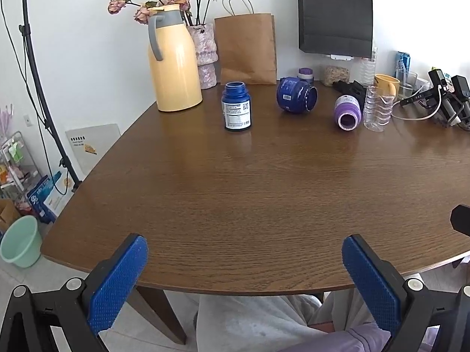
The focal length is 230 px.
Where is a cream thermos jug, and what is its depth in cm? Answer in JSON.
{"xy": [171, 51], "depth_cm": 53.1}
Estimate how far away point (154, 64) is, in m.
0.547
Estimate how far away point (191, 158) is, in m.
0.423
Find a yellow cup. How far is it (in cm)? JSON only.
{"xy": [386, 83], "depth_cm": 59.5}
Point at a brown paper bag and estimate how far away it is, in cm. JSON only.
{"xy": [246, 49], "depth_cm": 73.3}
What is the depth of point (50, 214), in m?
1.040
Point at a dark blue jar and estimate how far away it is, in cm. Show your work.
Pixel: (236, 98)
Endpoints: (235, 81), (236, 130)
Span in the image = sqrt((236 - 235)^2 + (130 - 81)^2) = 49 px
Actual span: about 10.4 cm
Distance from the camera = focal length * actual span / span in the image = 230 * 10.4 / 49 = 48.8 cm
